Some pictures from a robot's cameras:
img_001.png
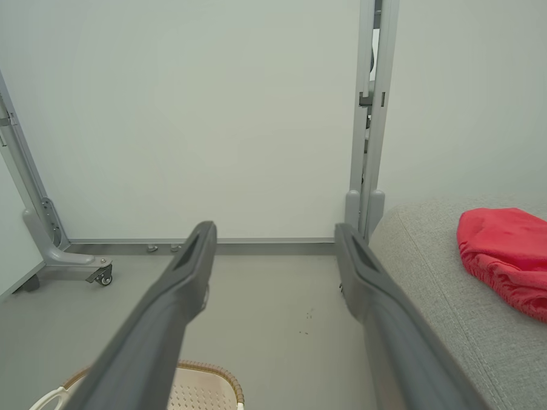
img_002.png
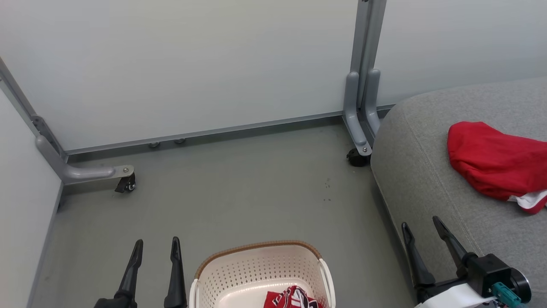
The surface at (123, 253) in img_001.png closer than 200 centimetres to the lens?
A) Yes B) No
A
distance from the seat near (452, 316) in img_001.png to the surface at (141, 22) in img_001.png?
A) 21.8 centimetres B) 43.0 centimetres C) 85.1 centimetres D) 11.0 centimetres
C
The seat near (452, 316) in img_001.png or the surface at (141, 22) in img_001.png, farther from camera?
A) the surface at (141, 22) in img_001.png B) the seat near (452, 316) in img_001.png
A
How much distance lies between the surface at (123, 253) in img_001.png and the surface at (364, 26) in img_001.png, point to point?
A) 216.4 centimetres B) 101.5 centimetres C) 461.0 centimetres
B
